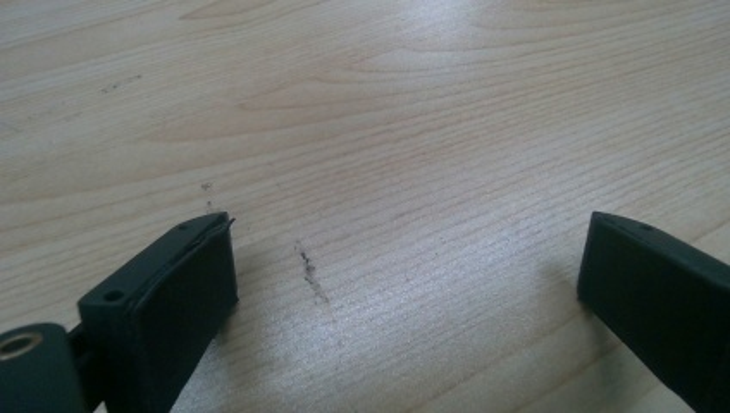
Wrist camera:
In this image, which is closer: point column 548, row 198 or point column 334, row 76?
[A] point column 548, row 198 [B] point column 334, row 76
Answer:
A
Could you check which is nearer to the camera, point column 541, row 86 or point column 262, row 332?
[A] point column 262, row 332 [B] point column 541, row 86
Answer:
A
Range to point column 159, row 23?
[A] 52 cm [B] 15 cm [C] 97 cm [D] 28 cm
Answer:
B
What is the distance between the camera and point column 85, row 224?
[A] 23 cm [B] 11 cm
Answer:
B
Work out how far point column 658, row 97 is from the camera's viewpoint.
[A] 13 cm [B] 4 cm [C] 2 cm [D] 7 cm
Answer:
A
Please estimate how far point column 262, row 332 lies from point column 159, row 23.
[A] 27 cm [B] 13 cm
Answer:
B
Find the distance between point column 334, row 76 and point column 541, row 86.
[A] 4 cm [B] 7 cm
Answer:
B
